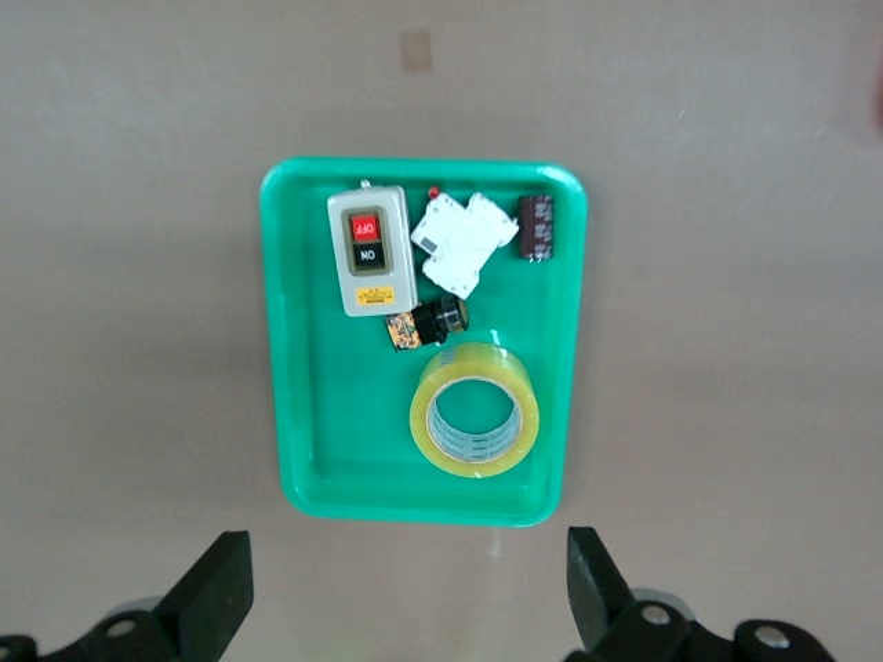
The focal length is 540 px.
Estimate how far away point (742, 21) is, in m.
0.40
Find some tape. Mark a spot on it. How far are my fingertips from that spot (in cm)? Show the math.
Where the fingertips would meet: pixel (412, 539), depth: about 16.4 cm
Tape: pixel (464, 454), depth: about 47.6 cm
Ahead = object depth - fingertip depth = 47.6 - 16.4 = 31.2 cm
Right of the fingertips: about 2.7 cm
Down from the fingertips: about 4.2 cm
Distance = sqrt(ahead^2 + right^2 + down^2) = sqrt(31.2^2 + 2.7^2 + 4.2^2) = 31.6 cm
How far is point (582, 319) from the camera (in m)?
0.47
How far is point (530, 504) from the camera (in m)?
0.52
